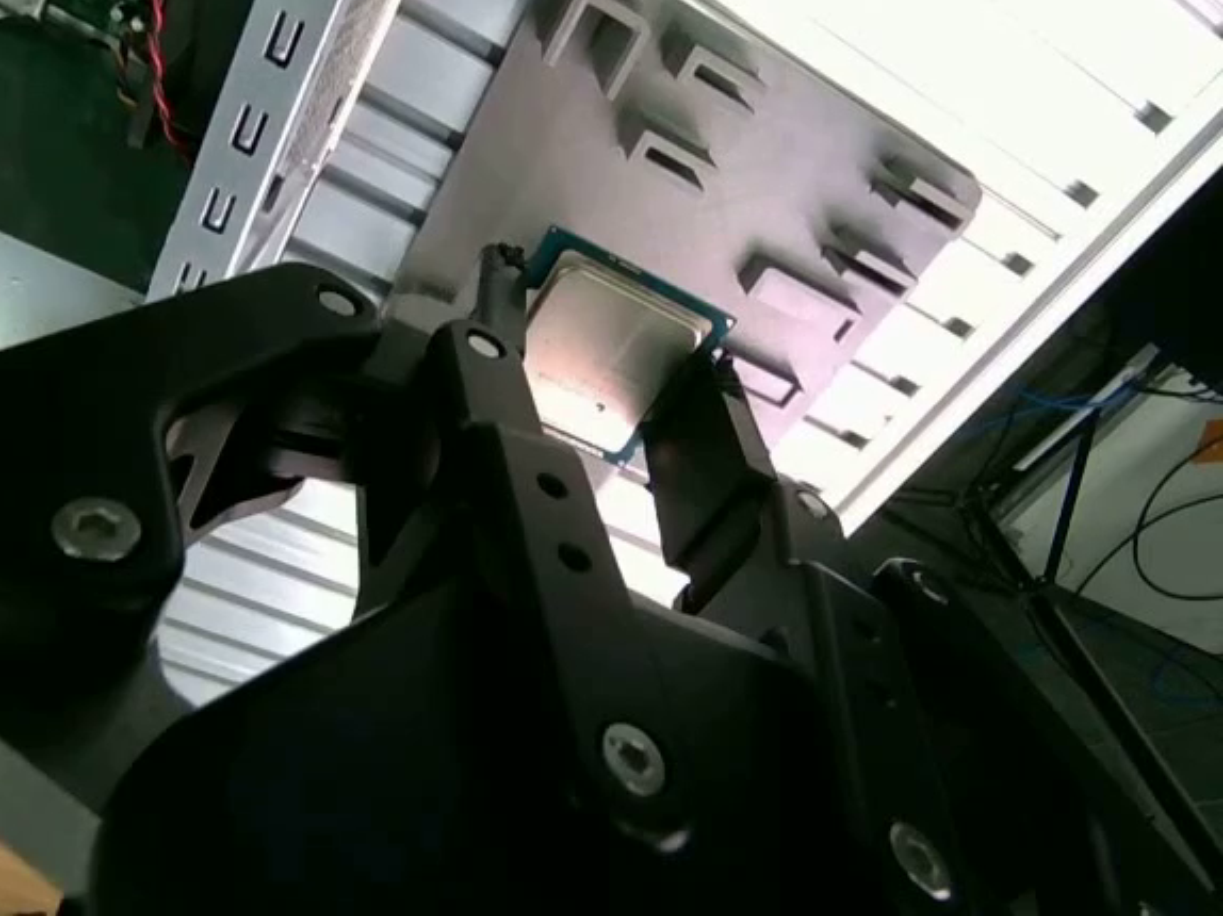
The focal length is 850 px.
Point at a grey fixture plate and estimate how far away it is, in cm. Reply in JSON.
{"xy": [642, 126], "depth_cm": 34.4}
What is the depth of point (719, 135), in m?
0.36
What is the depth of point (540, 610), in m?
0.07
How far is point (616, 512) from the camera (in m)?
0.48
